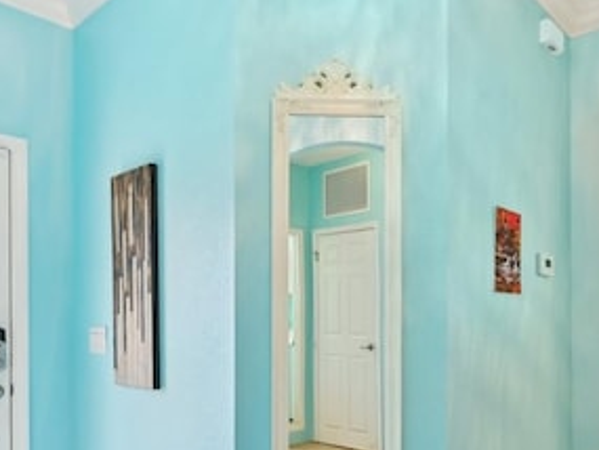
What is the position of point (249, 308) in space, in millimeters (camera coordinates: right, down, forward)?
(-170, 305, 2040)

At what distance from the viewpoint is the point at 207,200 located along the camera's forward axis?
2.26 meters

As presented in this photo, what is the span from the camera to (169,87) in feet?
8.28

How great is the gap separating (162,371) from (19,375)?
2.94 ft

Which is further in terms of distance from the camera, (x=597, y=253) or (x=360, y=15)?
(x=597, y=253)

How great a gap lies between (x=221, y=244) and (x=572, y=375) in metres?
2.02

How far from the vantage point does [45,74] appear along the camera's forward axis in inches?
122

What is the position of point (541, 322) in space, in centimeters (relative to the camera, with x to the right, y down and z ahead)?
(119, 48, 267)

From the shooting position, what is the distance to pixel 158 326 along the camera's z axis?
7.93ft

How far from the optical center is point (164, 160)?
8.22ft

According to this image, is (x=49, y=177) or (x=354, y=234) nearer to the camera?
(x=354, y=234)

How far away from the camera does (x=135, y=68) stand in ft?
9.04

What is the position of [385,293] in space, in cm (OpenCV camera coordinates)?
(32, 26, 208)

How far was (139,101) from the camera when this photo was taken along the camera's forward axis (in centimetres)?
271

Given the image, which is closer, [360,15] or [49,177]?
[360,15]

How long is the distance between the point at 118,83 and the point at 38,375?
57.3 inches

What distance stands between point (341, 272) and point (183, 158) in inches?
30.5

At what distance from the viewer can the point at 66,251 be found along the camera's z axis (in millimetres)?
3046

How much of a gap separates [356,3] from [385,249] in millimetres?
884

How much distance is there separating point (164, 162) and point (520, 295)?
64.8 inches

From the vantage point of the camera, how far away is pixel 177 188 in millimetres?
2415
